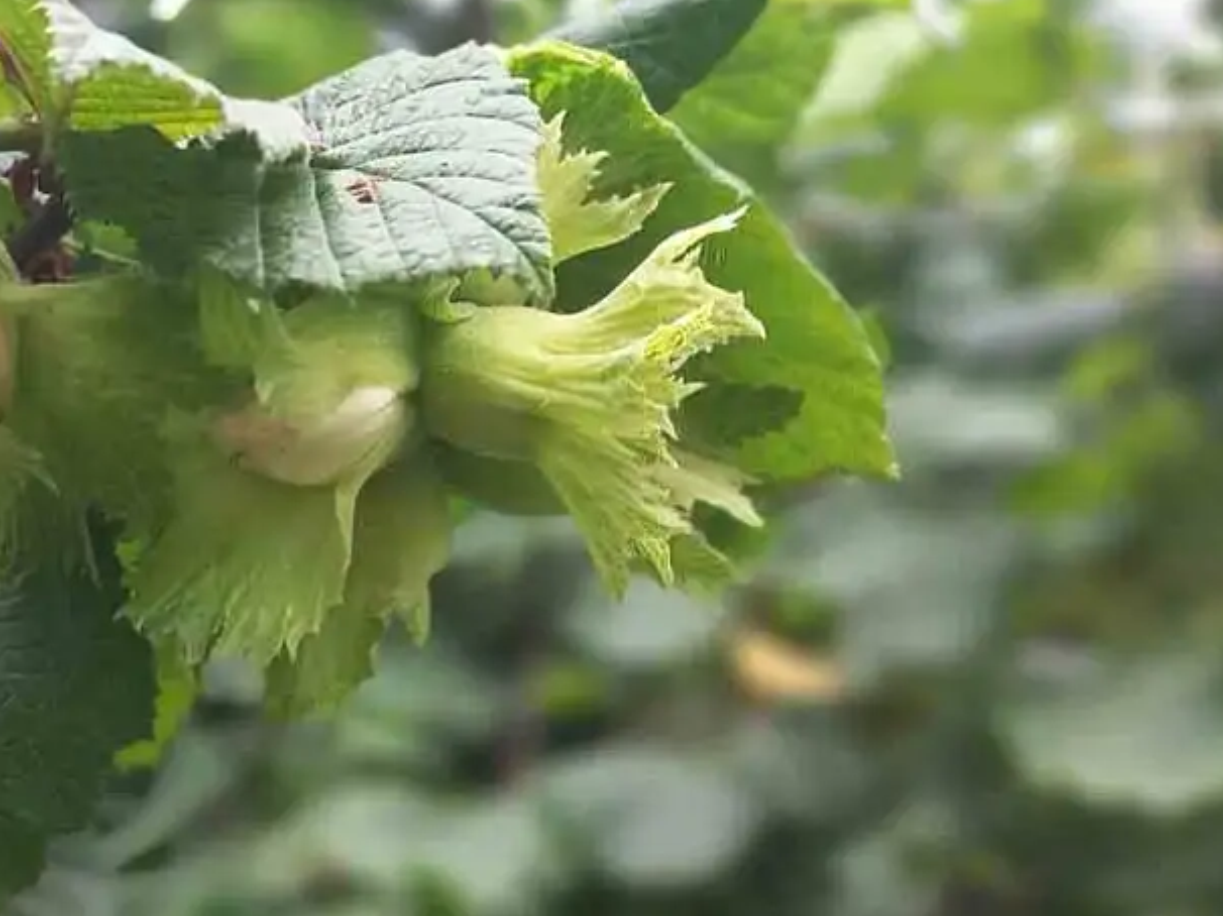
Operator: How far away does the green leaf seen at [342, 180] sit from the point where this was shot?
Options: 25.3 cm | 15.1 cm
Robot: 25.3 cm
